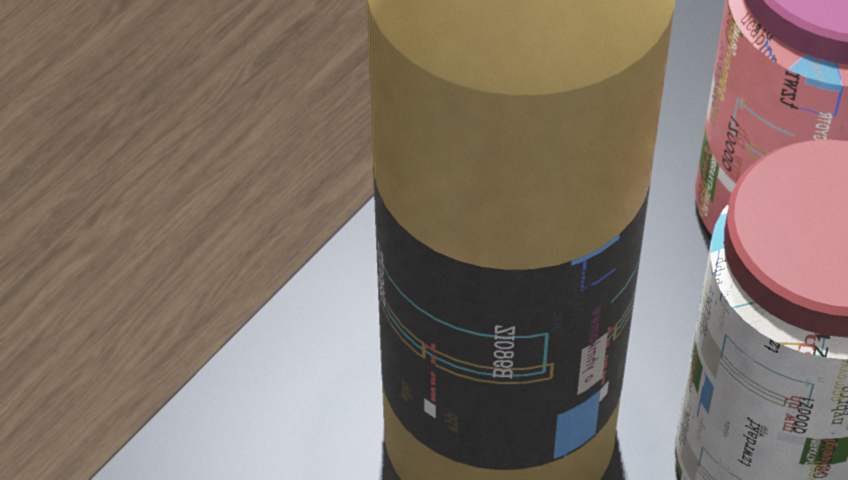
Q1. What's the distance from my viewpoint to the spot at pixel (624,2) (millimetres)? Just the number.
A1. 512

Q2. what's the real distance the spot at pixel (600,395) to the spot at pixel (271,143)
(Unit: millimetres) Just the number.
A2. 1337

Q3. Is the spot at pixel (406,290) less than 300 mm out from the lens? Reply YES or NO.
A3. NO.

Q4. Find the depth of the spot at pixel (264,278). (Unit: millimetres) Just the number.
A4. 1854

